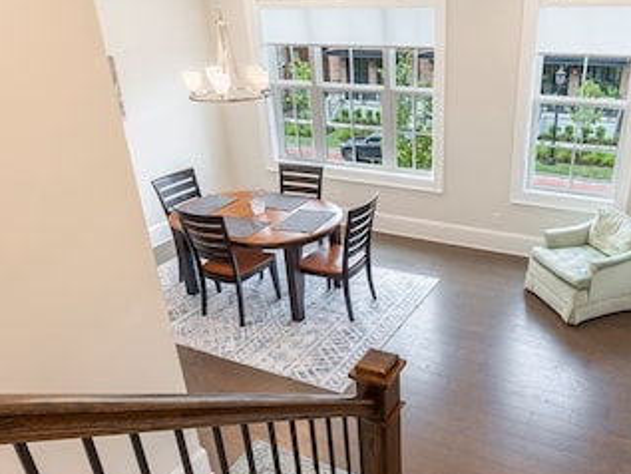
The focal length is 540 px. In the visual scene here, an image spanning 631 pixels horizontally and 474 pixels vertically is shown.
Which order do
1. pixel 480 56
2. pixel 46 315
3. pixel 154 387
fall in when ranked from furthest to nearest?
pixel 480 56 > pixel 154 387 > pixel 46 315

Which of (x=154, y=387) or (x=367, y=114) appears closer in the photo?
(x=154, y=387)

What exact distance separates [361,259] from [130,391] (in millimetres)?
2401

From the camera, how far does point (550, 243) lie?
4477mm

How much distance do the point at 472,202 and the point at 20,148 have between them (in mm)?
4221

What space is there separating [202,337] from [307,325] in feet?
2.64

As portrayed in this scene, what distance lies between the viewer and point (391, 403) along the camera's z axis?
1.65 meters

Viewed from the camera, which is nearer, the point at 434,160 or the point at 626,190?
the point at 626,190

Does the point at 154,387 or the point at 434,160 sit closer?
the point at 154,387

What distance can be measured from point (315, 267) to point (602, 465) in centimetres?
254

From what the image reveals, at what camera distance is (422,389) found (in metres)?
3.51

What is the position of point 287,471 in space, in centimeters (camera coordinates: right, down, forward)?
(-13, 128, 296)

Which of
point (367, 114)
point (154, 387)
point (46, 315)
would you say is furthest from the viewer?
point (367, 114)

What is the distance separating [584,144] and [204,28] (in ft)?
13.9

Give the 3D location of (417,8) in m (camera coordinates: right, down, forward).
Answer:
(0.98, -2.11, 5.00)

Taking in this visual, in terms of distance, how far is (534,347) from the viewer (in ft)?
12.5

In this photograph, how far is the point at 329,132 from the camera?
6236 millimetres

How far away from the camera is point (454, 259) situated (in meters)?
5.29

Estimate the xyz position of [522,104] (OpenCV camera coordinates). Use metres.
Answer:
(1.90, -1.20, 4.69)

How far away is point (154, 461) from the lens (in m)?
2.67

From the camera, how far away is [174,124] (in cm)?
622

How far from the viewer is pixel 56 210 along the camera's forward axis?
210 centimetres

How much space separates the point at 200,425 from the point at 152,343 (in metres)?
1.55
